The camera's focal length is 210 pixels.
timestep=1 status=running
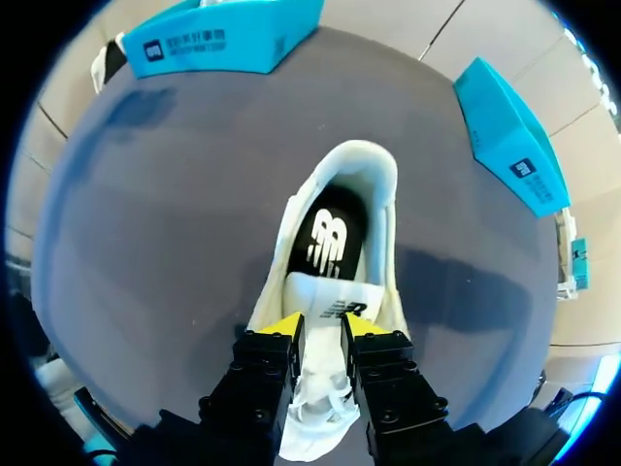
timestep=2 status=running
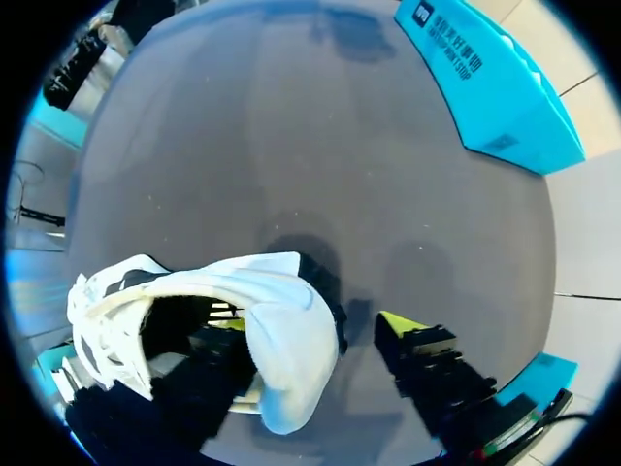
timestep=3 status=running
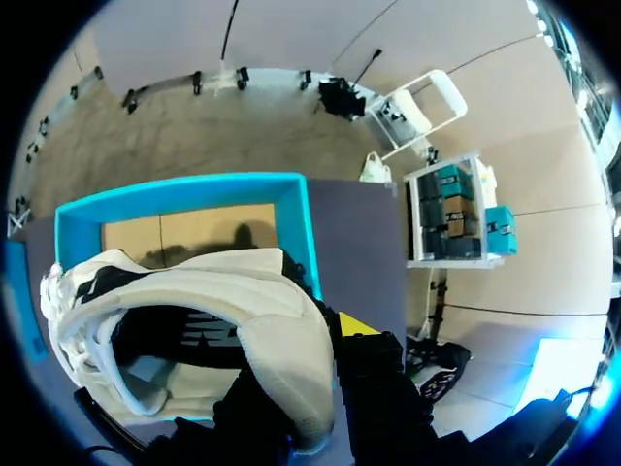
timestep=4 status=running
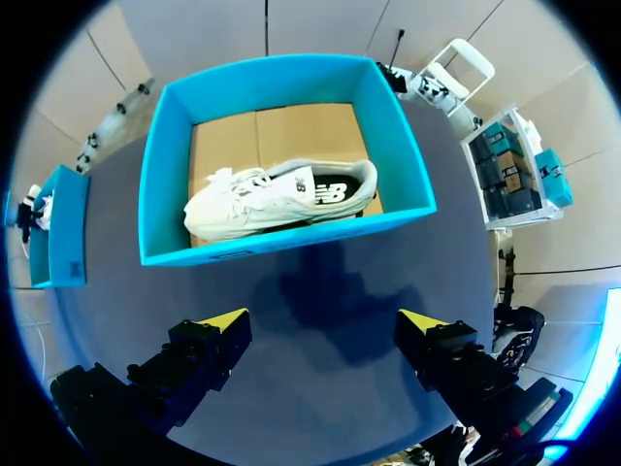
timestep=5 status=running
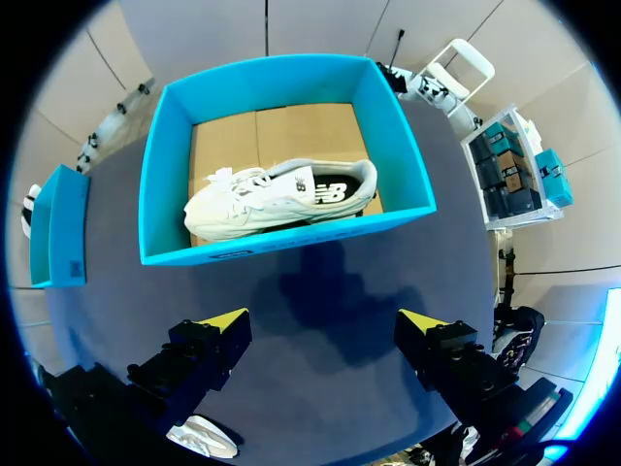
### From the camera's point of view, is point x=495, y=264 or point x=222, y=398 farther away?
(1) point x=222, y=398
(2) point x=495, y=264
(2) point x=495, y=264

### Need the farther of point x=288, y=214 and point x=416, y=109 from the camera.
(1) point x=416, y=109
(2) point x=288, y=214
(1) point x=416, y=109

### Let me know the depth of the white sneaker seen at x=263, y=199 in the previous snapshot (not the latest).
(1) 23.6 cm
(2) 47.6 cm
(1) 23.6 cm

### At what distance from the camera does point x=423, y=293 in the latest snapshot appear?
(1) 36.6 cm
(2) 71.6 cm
(1) 36.6 cm

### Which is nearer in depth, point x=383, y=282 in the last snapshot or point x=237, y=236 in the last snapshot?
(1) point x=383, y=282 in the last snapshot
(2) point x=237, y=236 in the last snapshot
(2) point x=237, y=236 in the last snapshot

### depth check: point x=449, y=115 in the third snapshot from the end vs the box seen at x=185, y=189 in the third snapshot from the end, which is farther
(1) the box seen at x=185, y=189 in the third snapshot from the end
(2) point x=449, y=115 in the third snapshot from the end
(2) point x=449, y=115 in the third snapshot from the end

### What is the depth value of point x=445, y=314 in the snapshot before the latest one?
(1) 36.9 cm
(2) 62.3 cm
(1) 36.9 cm

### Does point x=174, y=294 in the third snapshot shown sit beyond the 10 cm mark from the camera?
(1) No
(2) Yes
(1) No

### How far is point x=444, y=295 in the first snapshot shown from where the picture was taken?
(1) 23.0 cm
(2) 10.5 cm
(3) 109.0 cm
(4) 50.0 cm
(1) 23.0 cm

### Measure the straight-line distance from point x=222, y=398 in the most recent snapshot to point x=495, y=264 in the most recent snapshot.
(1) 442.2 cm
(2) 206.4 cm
(2) 206.4 cm

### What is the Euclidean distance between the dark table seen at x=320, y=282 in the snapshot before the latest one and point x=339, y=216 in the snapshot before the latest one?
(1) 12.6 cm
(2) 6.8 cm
(1) 12.6 cm

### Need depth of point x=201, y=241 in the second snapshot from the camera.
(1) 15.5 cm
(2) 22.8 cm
(1) 15.5 cm

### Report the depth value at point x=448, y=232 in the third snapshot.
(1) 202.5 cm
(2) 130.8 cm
(2) 130.8 cm

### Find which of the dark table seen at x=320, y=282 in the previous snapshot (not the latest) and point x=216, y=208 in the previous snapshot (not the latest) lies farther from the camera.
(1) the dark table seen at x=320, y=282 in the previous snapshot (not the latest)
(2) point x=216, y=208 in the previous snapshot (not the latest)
(1) the dark table seen at x=320, y=282 in the previous snapshot (not the latest)

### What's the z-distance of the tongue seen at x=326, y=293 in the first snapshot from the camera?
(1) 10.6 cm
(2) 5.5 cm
(1) 10.6 cm

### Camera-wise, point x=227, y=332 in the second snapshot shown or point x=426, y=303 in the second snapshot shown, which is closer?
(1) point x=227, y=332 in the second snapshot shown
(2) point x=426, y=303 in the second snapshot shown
(1) point x=227, y=332 in the second snapshot shown

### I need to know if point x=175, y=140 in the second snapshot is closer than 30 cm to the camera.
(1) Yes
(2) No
(1) Yes

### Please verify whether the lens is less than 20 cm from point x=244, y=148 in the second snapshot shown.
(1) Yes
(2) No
(1) Yes

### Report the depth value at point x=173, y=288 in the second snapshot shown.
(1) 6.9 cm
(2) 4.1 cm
(1) 6.9 cm

